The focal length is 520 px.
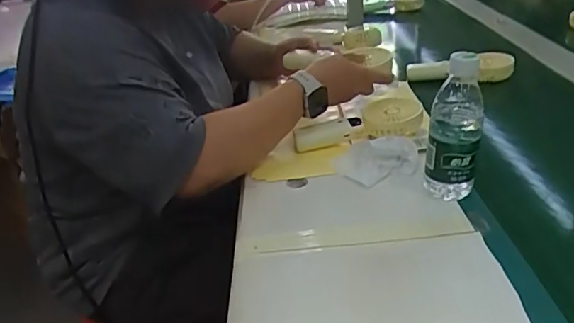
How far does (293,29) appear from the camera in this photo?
139.9cm

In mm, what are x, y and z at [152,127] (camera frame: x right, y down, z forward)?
(-169, -42, 647)

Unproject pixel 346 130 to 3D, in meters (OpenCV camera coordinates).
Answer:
(0.086, -0.045, 0.756)

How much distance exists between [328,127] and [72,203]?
0.394 metres

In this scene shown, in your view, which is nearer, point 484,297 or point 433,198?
point 484,297

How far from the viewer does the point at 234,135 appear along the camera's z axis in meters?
0.743

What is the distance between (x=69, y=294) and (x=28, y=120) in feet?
0.988

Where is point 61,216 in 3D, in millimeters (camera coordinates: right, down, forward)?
(-344, 84, 790)

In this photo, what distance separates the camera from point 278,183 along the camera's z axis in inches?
27.63

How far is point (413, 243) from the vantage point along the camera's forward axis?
0.573 metres

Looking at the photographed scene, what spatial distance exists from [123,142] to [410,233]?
0.365m

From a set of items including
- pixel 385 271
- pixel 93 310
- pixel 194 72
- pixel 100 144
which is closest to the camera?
pixel 385 271

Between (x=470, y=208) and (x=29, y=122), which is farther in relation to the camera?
(x=29, y=122)

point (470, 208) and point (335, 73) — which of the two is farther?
point (335, 73)

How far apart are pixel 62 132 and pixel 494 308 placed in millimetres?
557

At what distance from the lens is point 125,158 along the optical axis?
658mm

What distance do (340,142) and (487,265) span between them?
300 mm

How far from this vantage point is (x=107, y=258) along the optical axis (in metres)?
0.780

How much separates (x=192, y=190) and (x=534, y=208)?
424mm

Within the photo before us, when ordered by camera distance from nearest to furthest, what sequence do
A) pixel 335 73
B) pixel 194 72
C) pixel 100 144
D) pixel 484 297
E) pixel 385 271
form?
pixel 484 297
pixel 385 271
pixel 100 144
pixel 335 73
pixel 194 72

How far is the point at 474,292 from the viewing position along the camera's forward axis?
1.617ft

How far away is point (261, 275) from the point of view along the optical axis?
0.572 meters

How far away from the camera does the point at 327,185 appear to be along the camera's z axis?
0.690 meters
